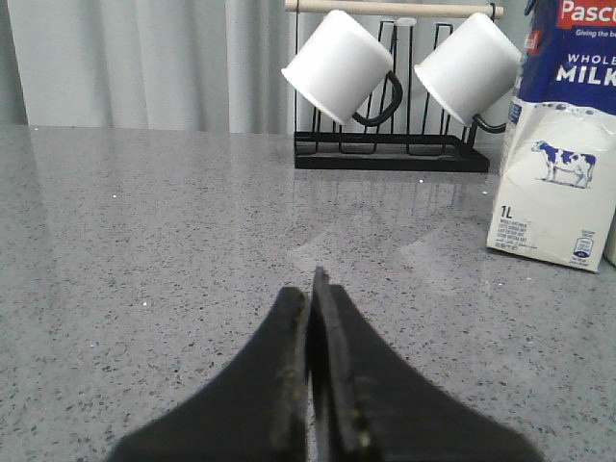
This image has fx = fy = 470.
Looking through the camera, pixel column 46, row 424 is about 20 centimetres away.
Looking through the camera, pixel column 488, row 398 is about 22 centimetres away.
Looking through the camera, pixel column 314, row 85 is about 47 centimetres away.
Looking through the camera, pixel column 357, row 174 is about 53 centimetres away.
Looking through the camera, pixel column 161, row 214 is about 40 centimetres away.
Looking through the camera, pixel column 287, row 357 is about 8 centimetres away.
